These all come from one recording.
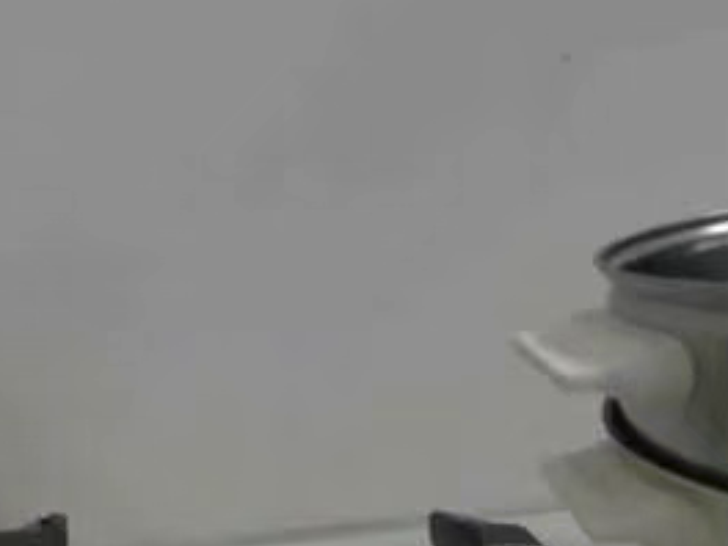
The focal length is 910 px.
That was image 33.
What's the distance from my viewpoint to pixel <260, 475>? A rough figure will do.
693 millimeters
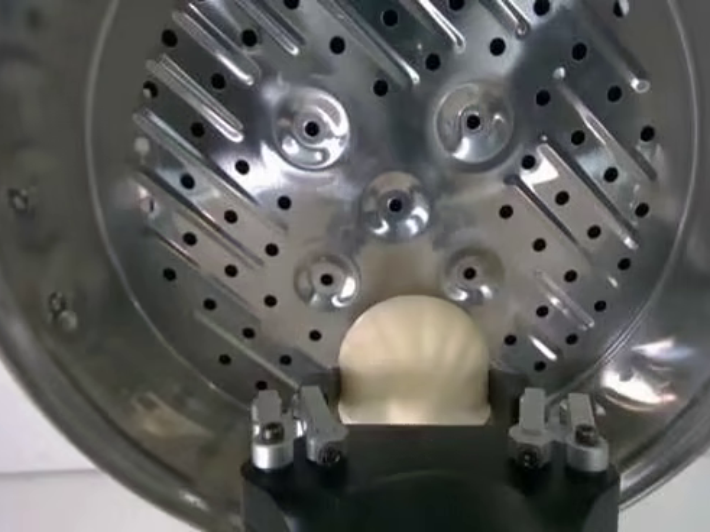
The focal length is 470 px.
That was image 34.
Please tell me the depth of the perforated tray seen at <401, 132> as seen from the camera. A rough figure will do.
209 millimeters
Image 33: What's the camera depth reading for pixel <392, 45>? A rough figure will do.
663 millimeters
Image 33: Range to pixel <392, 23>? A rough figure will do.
662 millimeters
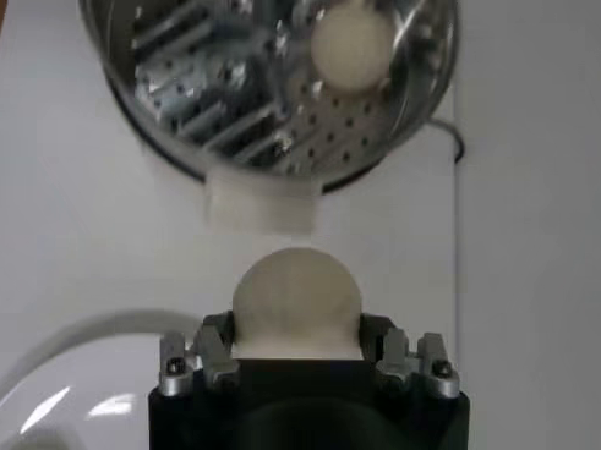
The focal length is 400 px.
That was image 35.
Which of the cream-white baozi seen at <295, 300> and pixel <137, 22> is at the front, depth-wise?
The cream-white baozi seen at <295, 300>
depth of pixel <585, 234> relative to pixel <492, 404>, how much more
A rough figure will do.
83 millimeters
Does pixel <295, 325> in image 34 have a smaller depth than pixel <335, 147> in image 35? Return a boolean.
True
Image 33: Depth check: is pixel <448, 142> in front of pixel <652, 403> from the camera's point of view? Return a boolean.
False
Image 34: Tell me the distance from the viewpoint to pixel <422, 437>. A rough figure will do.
157 millimeters
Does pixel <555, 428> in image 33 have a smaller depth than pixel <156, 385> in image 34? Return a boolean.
False
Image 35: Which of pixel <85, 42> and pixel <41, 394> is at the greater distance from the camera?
Pixel <85, 42>
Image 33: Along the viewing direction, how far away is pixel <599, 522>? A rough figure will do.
362 millimeters
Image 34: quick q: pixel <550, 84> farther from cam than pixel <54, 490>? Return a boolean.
False
